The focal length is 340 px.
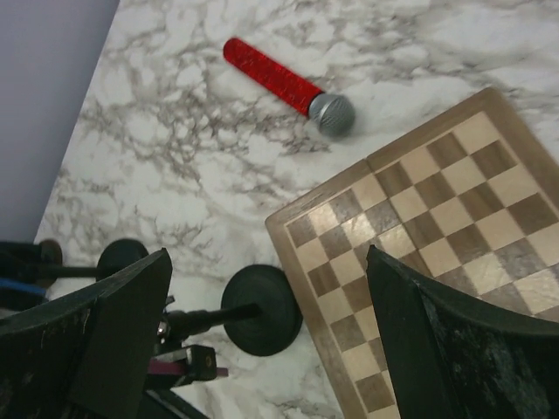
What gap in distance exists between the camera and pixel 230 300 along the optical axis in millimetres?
437

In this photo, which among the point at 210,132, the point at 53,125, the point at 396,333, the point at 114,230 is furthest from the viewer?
the point at 53,125

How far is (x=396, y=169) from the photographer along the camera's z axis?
36.8cm

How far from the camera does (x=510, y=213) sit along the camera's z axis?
316mm

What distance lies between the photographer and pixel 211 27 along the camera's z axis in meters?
0.56

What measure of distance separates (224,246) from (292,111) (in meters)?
0.21

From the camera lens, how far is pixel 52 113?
687 mm

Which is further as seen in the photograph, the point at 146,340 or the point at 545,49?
the point at 545,49

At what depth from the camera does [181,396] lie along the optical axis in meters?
0.47

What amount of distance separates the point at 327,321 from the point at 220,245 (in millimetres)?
188

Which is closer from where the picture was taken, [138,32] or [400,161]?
[400,161]

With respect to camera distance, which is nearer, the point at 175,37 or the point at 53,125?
the point at 175,37

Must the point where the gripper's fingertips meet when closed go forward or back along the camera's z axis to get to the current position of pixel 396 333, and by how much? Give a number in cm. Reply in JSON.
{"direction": "back", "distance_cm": 4.2}

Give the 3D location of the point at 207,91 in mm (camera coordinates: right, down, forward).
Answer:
(-118, -191, 543)

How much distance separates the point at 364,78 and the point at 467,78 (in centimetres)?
11.7

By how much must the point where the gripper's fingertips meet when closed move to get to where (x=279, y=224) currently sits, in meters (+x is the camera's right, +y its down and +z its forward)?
(0.004, -0.003, 0.269)

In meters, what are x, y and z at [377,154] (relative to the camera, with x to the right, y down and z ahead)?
(0.106, -0.064, 0.380)

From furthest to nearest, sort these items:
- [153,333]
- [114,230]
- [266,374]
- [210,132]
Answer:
[114,230]
[210,132]
[266,374]
[153,333]

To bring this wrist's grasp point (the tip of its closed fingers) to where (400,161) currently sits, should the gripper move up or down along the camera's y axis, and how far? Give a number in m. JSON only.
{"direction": "up", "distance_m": 0.074}

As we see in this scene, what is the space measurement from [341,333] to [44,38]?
74.4 centimetres

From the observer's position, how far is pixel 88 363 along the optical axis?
88 millimetres

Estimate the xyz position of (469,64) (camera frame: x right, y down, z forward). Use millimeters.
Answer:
(209, -164, 378)

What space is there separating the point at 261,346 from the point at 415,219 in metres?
0.23

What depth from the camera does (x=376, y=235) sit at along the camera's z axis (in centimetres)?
36.5

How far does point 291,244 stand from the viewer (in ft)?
1.34

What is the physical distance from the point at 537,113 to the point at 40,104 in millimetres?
807

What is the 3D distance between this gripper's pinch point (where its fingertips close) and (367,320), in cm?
24.5
